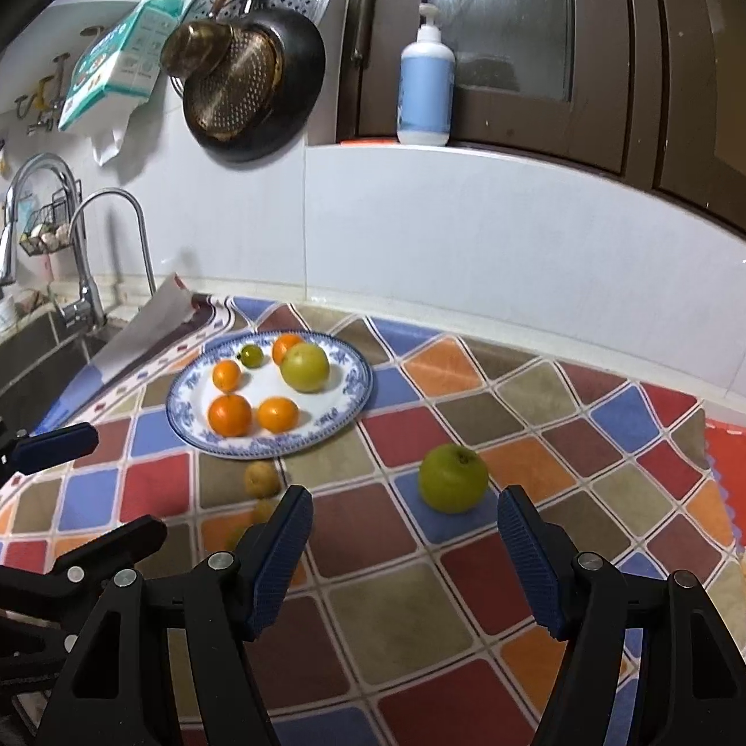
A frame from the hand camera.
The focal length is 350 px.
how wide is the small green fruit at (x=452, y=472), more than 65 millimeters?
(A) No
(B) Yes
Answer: A
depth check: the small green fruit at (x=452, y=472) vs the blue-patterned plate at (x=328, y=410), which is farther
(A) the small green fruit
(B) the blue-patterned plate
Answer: B
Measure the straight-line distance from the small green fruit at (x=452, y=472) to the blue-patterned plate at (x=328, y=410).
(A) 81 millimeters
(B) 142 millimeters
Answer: B
